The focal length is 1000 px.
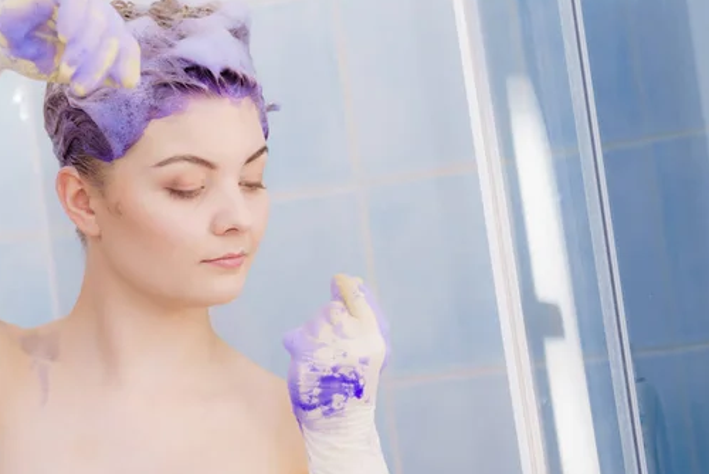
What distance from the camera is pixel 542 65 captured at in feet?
3.50

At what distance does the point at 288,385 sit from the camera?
107 centimetres

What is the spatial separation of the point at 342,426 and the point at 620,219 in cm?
36

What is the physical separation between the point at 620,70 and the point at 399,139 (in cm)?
34

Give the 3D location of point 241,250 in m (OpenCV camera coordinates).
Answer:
(-0.12, 0.01, 1.06)

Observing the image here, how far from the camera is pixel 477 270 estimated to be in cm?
130

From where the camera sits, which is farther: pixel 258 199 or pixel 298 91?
pixel 298 91

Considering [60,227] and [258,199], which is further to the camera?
[60,227]

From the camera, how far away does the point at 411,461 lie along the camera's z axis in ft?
4.22

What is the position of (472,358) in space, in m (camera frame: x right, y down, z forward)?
(0.15, 0.16, 1.29)

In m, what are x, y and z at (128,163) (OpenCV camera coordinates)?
(-0.23, -0.08, 1.03)

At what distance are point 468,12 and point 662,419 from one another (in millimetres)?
511

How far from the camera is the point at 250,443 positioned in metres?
1.08

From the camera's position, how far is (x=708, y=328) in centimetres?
106

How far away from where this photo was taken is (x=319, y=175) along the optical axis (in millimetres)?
1304

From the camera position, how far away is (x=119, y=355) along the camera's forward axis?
1.09 metres

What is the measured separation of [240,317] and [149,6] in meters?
0.42

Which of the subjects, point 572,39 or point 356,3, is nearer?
point 572,39

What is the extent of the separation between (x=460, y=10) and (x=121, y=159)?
45cm

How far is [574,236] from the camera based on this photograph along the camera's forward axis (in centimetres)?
104

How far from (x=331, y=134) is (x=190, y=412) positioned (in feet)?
1.38
